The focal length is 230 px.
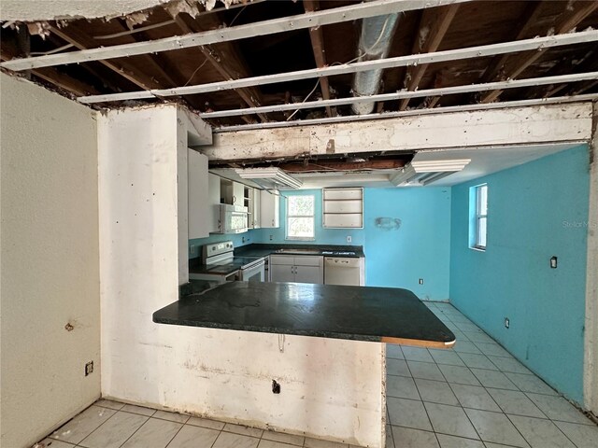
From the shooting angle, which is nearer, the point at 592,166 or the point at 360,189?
the point at 592,166

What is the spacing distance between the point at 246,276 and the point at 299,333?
221cm

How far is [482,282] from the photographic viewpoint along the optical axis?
324cm

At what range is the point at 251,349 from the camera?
1708mm

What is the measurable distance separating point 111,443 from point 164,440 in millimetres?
349

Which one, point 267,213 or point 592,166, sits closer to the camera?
point 592,166

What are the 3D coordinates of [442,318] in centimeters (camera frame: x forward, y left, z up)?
(364, -227, -150)

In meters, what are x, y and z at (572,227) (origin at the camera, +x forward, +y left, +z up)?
(1.92, -2.28, -0.03)

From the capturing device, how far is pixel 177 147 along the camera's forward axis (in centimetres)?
171

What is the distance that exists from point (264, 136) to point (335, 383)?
2032mm

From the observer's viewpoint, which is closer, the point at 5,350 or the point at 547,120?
the point at 5,350

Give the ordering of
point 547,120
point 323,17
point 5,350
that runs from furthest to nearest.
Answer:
point 547,120
point 5,350
point 323,17

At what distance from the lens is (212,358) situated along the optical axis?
1.76m

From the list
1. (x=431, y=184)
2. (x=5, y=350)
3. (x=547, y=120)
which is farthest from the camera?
(x=431, y=184)

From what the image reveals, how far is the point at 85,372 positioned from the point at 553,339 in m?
4.00

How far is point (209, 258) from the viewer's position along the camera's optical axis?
3252mm

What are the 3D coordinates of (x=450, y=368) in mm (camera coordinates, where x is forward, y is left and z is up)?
(2436, -1607, -1528)

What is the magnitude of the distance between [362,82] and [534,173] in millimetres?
2239

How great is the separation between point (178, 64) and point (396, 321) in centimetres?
199

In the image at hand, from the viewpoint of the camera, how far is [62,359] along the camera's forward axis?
1.67 meters

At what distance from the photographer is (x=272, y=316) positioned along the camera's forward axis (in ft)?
4.54

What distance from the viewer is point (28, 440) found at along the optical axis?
1.50m

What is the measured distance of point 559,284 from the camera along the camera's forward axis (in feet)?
6.65
